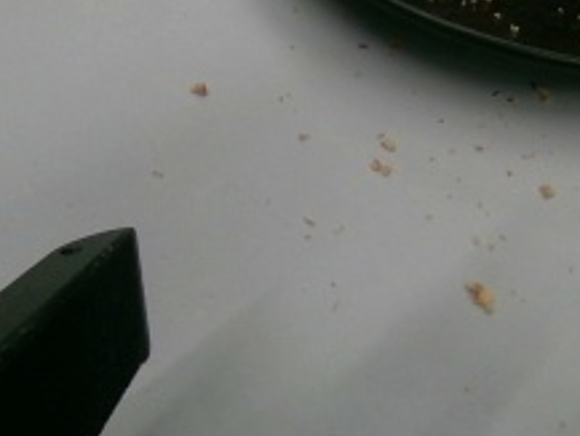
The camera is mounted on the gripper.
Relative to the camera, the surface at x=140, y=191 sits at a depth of 0.145 m.
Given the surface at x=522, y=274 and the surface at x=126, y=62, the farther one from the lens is the surface at x=126, y=62.
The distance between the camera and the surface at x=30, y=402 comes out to 0.068 m.
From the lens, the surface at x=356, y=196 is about 0.144 m away.
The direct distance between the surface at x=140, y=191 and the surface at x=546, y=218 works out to 0.100 m.
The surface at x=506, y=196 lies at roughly 0.143 m from the camera.
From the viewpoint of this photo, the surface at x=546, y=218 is 0.140 m away.
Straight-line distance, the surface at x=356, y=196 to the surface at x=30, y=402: 0.092 m.
